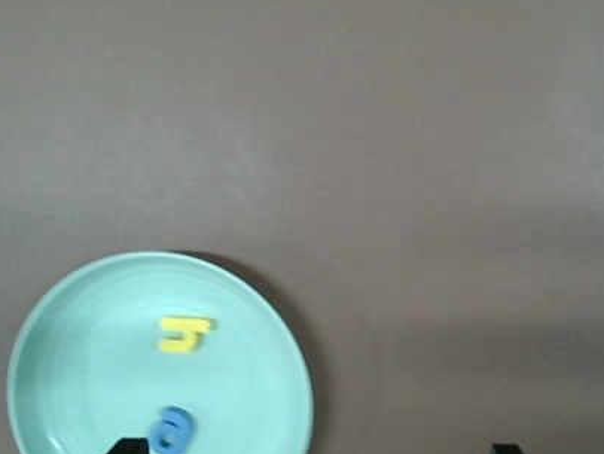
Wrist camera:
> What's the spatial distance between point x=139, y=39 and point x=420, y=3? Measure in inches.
About 7.3 inches.
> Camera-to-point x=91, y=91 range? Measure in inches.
About 15.7 inches.
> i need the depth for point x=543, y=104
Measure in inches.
About 14.2 inches.
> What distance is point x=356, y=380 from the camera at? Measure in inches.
About 15.2 inches.
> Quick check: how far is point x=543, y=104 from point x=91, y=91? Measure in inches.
About 11.7 inches.
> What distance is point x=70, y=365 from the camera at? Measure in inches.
About 15.9 inches.
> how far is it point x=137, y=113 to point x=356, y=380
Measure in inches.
About 9.0 inches.
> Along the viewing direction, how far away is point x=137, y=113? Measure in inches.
About 15.6 inches.
